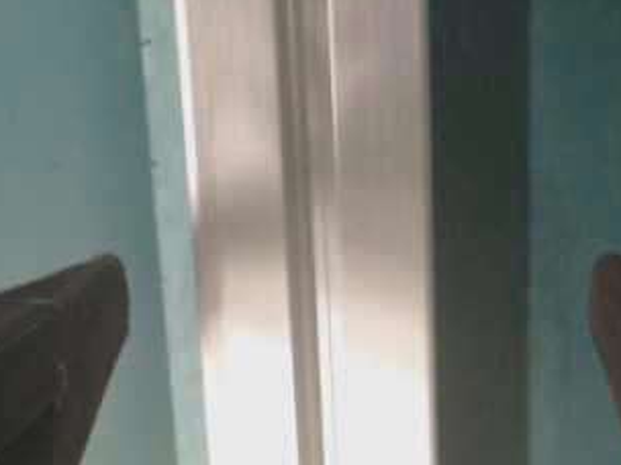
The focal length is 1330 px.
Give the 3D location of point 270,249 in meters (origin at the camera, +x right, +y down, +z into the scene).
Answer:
(-0.005, 0.002, 0.160)

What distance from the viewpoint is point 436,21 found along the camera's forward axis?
0.207 m

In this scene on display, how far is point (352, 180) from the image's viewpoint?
158 millimetres

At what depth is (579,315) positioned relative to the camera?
0.734 ft

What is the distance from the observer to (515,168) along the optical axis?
215 millimetres

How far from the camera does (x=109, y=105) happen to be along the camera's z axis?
8.31 inches

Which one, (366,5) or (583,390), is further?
(583,390)

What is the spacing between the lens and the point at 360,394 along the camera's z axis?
169 mm

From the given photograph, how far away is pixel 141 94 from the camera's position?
210 mm

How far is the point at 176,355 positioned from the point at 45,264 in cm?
2.7

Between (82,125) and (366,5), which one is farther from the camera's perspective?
(82,125)

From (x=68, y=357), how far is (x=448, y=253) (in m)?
0.094

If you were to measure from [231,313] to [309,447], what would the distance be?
0.022m

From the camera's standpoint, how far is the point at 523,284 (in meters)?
0.222

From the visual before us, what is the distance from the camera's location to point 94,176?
0.705ft

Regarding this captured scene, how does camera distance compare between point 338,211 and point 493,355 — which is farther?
point 493,355

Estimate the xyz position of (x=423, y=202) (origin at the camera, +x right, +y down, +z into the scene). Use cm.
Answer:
(1.4, -0.4, 15.9)

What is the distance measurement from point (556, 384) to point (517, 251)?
2.6 cm

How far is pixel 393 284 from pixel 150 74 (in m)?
0.066

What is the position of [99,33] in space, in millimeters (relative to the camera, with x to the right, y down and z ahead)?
(-33, -31, 207)

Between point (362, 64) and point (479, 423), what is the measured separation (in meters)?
0.096
